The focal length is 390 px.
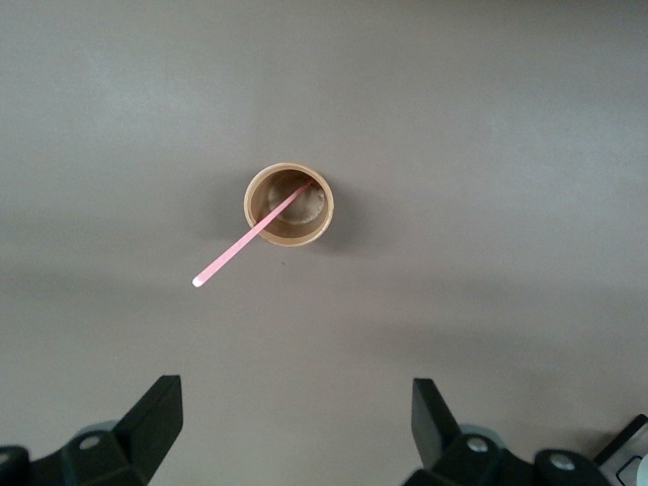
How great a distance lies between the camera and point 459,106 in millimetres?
472

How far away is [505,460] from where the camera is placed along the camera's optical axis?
3.99 inches

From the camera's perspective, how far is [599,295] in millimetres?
514

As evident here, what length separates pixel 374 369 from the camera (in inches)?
20.98

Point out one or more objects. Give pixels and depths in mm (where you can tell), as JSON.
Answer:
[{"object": "tan-brown cup", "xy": [290, 207]}, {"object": "pink chopstick", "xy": [225, 259], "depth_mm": 307}]

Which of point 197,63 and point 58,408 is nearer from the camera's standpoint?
point 197,63

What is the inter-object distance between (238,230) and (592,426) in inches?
22.19

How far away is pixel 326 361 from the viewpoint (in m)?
0.531

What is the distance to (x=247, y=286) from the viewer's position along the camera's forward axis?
1.678 feet

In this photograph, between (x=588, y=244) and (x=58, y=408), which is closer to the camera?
(x=588, y=244)

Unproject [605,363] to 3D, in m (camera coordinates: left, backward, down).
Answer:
(-0.383, -0.532, 0.164)

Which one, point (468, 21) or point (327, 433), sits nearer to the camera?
point (468, 21)

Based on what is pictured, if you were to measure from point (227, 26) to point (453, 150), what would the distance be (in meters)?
0.307

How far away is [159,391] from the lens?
0.441 ft

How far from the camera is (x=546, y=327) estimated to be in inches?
20.56

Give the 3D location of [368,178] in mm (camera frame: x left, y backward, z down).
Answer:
(-52, -487, -82)

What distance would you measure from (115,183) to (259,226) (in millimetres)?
255

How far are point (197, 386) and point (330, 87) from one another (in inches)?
16.93
